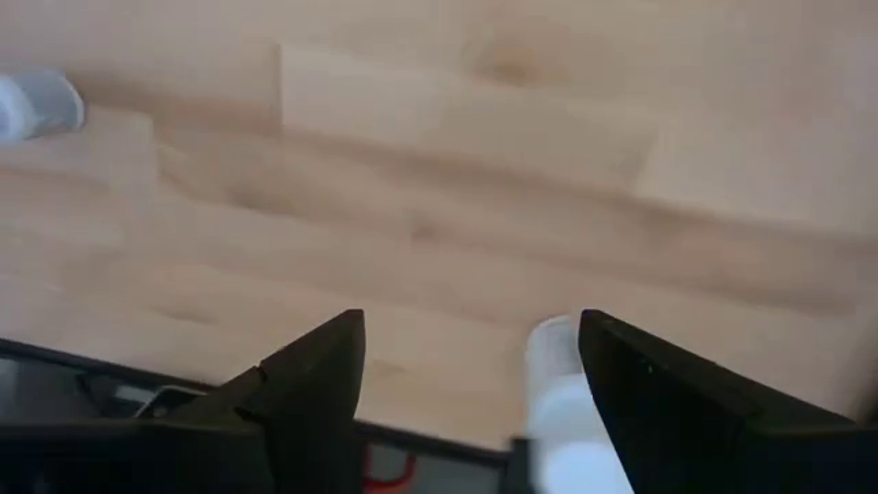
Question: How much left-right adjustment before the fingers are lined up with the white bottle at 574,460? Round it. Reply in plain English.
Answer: Taken left-right from the claw, the white bottle at 574,460 is located 5 cm to the right.

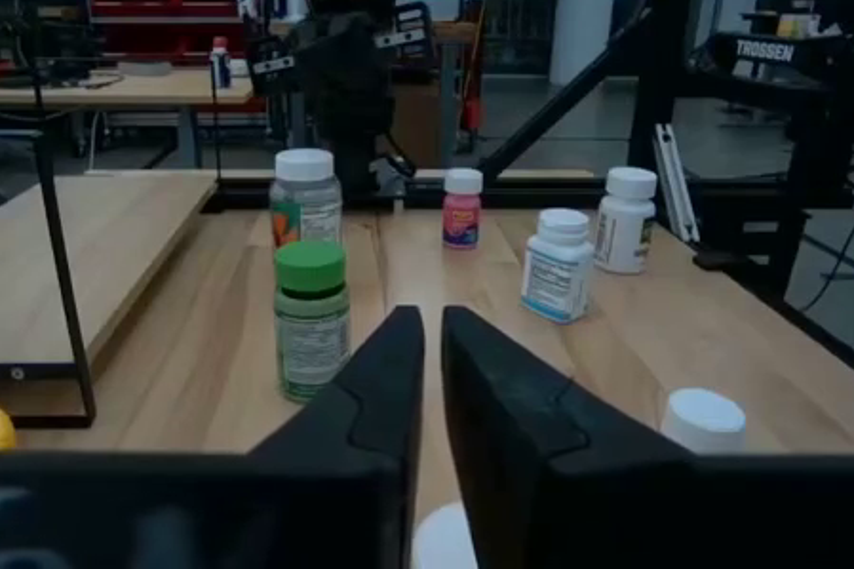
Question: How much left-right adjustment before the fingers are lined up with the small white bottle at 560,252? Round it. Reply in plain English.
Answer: Taken left-right from the claw, the small white bottle at 560,252 is located 13 cm to the right.

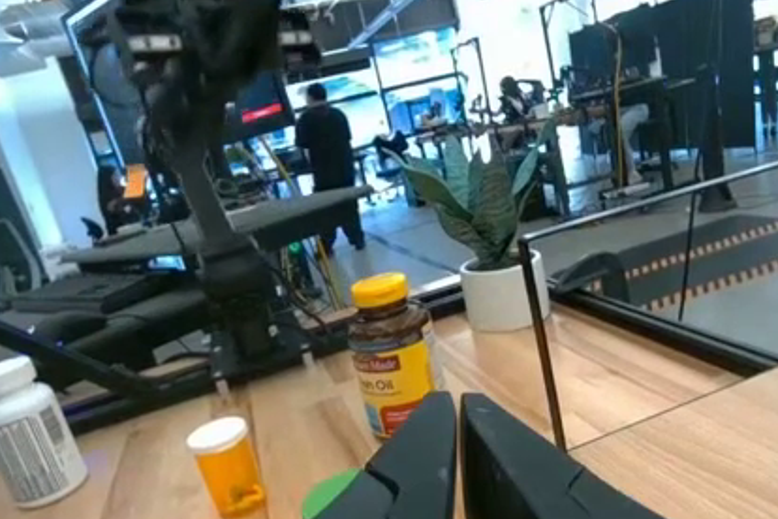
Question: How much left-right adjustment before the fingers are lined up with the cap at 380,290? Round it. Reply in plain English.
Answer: Taken left-right from the claw, the cap at 380,290 is located 3 cm to the left.

